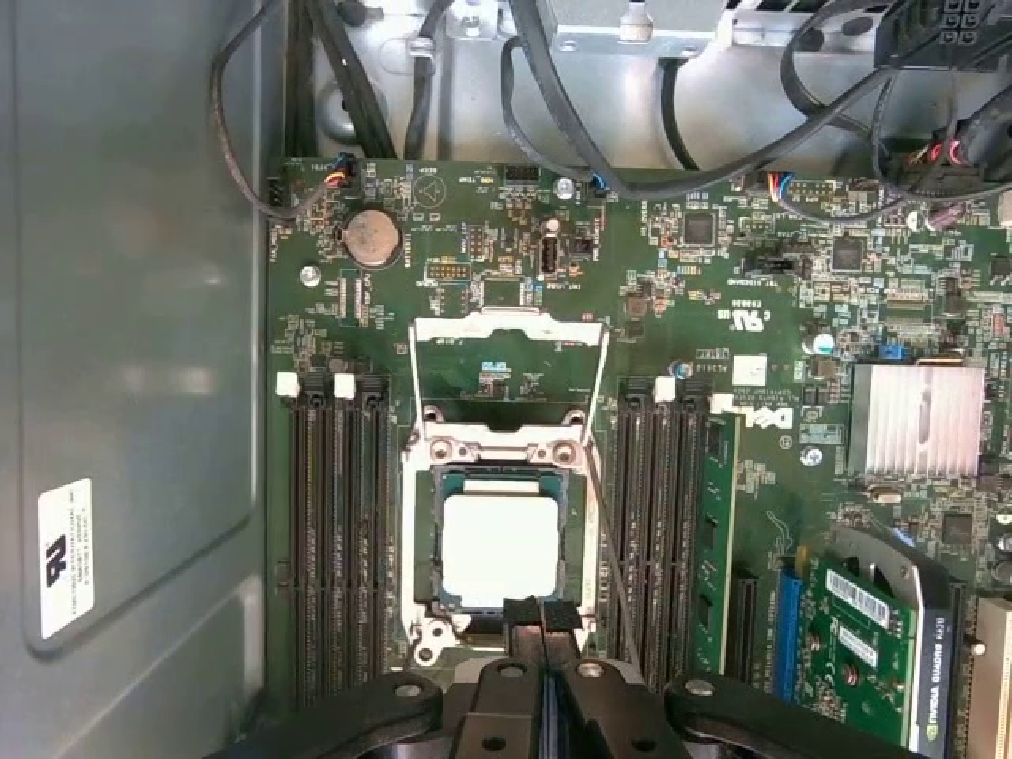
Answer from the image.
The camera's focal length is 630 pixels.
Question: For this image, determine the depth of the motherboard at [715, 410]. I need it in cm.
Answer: 22.6 centimetres, roughly.

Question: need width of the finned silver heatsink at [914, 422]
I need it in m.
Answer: Probably around 0.046 metres.

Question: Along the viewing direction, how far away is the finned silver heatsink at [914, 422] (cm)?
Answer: 23.5 centimetres.

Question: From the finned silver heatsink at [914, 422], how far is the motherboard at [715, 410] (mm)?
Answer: Somewhere around 80 millimetres.

